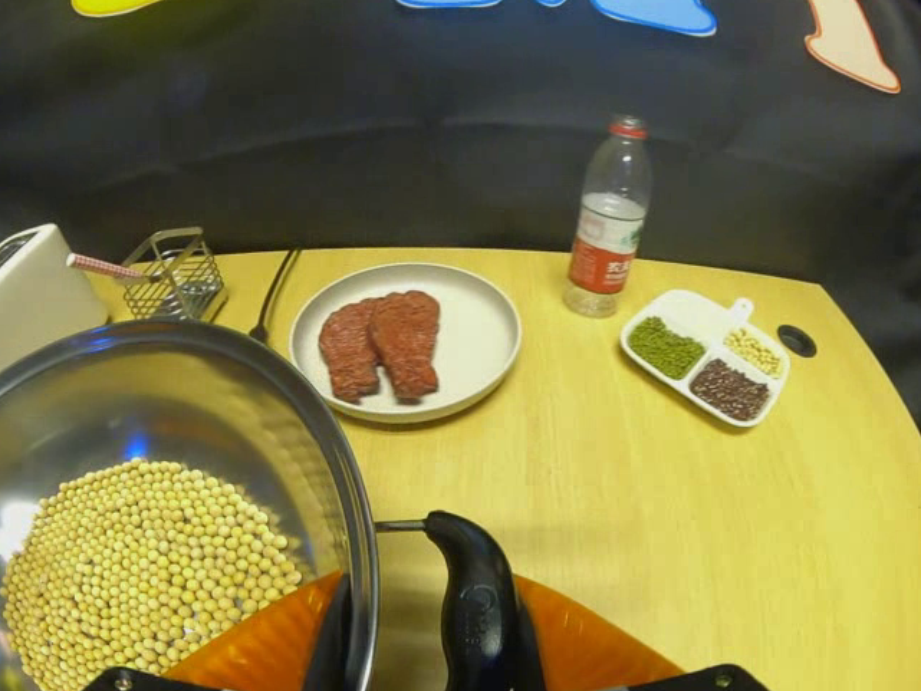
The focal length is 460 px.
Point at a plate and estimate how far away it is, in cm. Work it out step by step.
Pixel: (479, 322)
Opposite edges: (289, 343), (519, 343)
Span in the image = 519 − 289 = 230 px
Physical span ≈ 20.6 cm
Depth = focal length × physical span / span in the image = 460 × 20.6 / 230 = 41.2 cm
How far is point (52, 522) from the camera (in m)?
0.199
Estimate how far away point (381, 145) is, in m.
0.449
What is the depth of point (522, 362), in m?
0.403
